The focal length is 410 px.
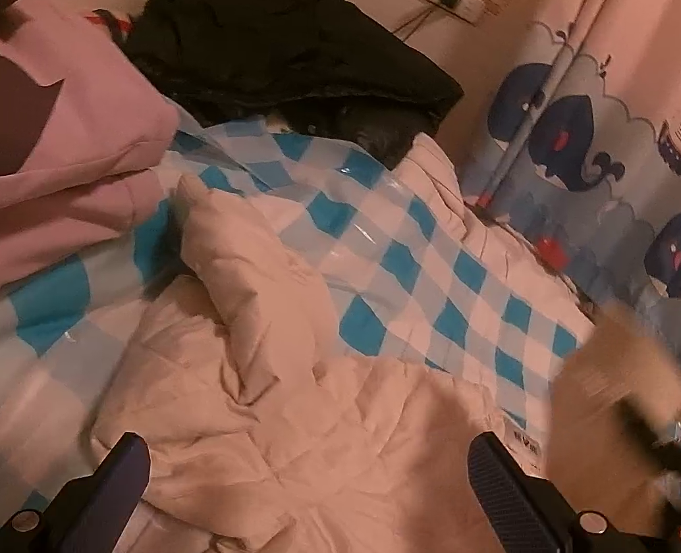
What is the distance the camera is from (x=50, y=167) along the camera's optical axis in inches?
4.69

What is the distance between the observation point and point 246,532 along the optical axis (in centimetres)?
14.9

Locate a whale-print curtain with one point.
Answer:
(670, 157)

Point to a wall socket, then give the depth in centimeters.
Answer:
[453, 0], 70.8 centimeters

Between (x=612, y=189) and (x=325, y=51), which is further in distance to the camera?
(x=612, y=189)

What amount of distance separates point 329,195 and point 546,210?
0.561m

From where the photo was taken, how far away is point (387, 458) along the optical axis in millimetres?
247

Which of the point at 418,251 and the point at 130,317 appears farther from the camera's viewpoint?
the point at 418,251

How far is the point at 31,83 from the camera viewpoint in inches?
4.29

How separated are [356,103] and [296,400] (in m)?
0.428

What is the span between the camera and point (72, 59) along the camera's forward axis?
13.6 centimetres

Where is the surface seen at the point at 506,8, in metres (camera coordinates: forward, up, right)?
(0.695, 0.595, 0.372)

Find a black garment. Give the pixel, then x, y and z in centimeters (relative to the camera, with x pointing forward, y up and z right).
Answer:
(282, 39), at (44.8, 30.2, -6.6)

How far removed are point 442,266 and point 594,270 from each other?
51.1cm

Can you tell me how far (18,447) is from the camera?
0.129m

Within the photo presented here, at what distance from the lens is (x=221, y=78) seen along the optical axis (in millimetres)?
414

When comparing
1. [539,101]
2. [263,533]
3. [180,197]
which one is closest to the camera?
[263,533]

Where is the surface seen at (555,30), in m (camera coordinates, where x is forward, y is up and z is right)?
(0.575, 0.467, 0.404)

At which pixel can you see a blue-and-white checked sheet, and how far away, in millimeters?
(413,250), 466 millimeters

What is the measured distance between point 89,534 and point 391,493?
206 millimetres

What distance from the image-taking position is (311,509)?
0.188 meters
